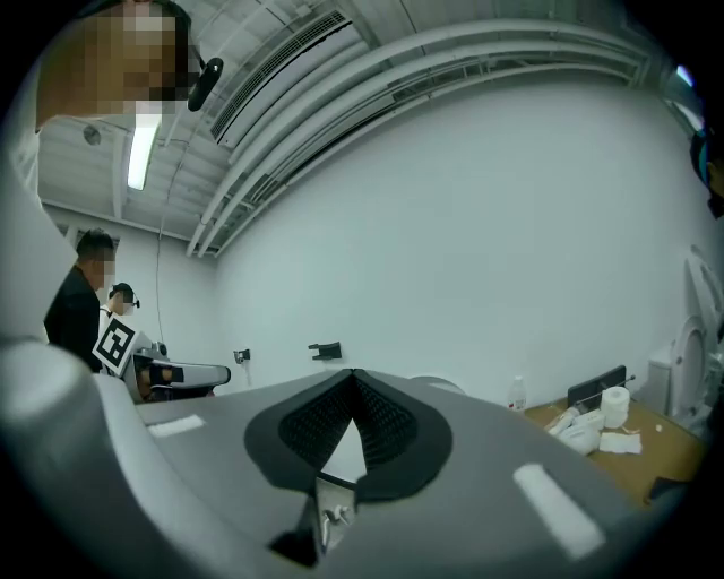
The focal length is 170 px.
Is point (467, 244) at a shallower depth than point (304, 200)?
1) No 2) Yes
2) Yes
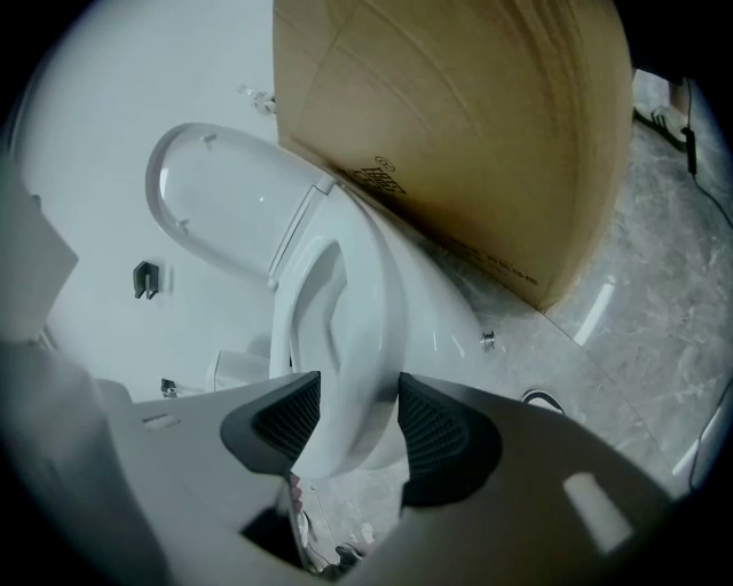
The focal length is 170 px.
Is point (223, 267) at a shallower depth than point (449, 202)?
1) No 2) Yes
1) No
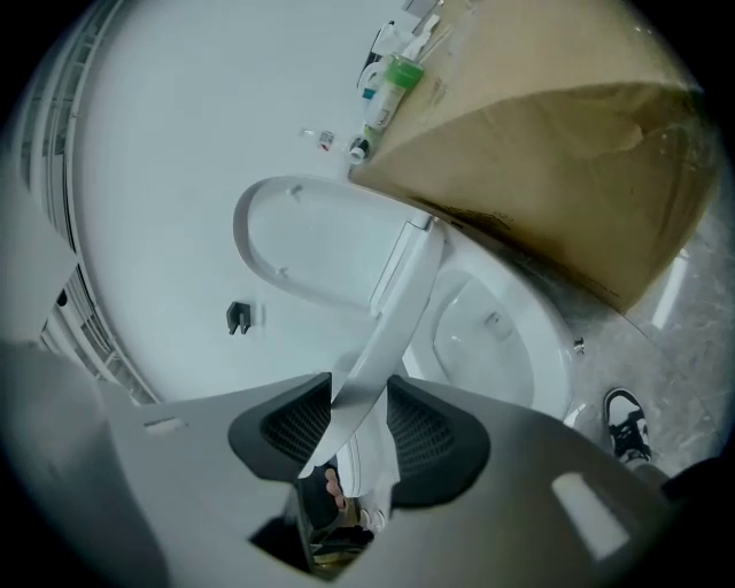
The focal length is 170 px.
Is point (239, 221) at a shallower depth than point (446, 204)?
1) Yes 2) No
2) No
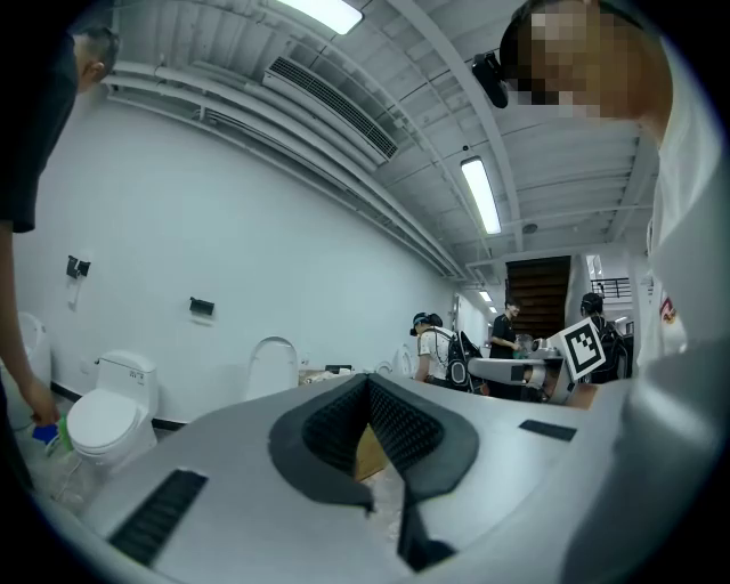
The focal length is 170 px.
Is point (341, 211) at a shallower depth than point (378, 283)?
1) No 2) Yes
2) Yes
